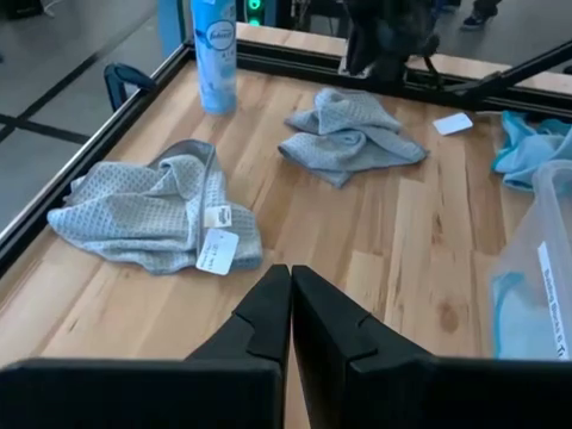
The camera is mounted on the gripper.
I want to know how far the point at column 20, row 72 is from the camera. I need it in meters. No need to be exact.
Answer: about 2.25 meters
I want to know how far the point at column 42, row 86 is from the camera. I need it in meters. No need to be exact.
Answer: about 2.16 meters
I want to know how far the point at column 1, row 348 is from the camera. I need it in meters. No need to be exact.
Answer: about 0.35 meters
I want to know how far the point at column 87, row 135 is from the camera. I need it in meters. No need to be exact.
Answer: about 1.89 meters
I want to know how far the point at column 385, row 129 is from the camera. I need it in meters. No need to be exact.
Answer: about 0.57 meters
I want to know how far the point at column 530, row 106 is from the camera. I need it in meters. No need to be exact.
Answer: about 0.66 meters
